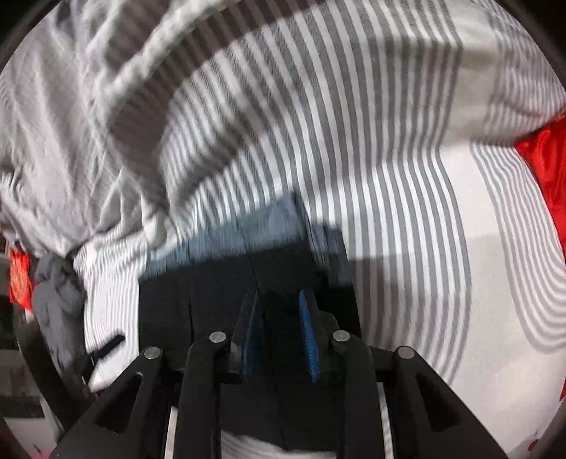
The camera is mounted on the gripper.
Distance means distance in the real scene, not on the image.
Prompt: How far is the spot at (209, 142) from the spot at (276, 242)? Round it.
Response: 11 cm

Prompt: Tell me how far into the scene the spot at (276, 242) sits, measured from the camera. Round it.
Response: 14 cm

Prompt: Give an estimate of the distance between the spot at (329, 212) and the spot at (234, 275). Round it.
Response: 12 cm

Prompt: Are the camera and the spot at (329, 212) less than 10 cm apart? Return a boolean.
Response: false

